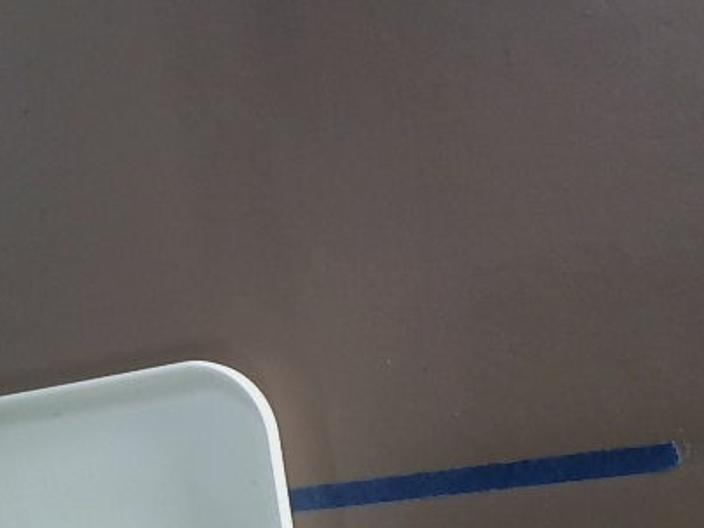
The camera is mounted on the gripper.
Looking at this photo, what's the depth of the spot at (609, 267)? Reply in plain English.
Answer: About 28.8 centimeters from the camera.
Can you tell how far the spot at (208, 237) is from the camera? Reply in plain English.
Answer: Depth: 34.5 centimeters.
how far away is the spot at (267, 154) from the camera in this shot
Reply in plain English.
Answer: 33.8 centimeters, roughly.
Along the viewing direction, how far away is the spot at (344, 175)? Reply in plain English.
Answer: Roughly 32.6 centimeters.
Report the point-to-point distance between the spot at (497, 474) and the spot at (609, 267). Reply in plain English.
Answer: Estimated: 8.8 centimeters.
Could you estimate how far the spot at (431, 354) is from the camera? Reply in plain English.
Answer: That's 30.9 centimeters.
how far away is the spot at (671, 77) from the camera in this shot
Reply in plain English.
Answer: That's 28.3 centimeters.
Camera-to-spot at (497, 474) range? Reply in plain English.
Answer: Approximately 29.8 centimeters.
